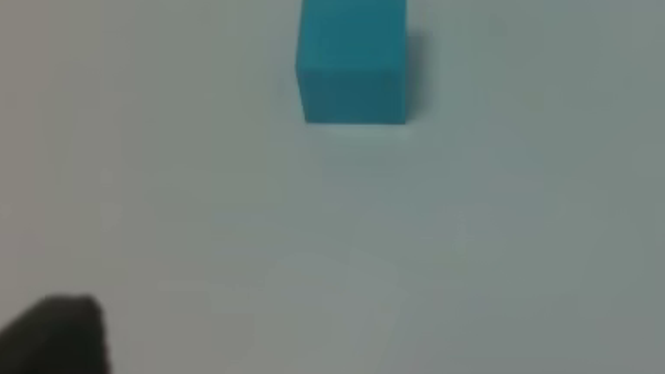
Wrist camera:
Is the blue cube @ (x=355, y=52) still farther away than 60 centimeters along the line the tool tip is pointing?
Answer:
No
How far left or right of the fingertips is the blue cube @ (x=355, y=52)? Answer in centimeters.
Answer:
left: 2.9
